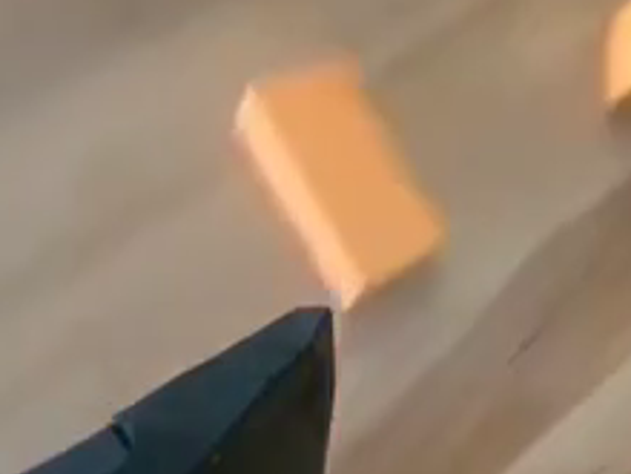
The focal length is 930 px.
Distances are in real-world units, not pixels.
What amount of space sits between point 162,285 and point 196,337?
0.016m

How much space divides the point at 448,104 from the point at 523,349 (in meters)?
0.075

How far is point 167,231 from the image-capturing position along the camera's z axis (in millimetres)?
251

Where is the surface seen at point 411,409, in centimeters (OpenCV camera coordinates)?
(2.7, 4.6, 25.3)

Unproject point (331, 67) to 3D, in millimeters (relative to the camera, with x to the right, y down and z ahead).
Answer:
(5, -49, 270)

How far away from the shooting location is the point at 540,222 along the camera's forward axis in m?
0.273

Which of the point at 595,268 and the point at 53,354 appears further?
the point at 595,268

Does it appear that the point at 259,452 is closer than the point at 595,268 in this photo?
Yes

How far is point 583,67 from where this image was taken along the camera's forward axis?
28.8 cm

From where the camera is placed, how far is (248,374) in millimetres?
88

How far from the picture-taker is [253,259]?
25.4 cm

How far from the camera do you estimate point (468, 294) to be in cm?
26.4

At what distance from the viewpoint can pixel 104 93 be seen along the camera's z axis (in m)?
0.255

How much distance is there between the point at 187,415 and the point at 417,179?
0.195 metres

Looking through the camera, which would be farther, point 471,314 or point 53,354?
point 471,314

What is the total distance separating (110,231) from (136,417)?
17.2 cm

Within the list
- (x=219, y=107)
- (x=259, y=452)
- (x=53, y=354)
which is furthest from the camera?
(x=219, y=107)

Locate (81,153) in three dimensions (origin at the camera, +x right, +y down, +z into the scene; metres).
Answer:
(-0.058, -0.022, 0.251)

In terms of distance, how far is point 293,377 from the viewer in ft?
0.293

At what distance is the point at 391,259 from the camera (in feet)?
0.806

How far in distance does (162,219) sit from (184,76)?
4.0 centimetres

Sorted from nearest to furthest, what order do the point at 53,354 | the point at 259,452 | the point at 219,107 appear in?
the point at 259,452, the point at 53,354, the point at 219,107
